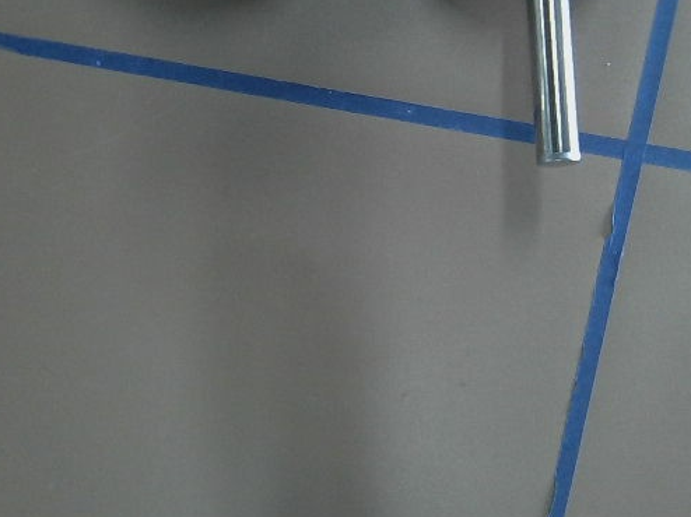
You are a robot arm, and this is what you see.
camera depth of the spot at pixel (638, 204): 33.0 cm
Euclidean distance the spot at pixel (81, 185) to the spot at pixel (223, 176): 7.9 cm
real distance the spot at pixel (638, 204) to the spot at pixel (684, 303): 5.8 cm
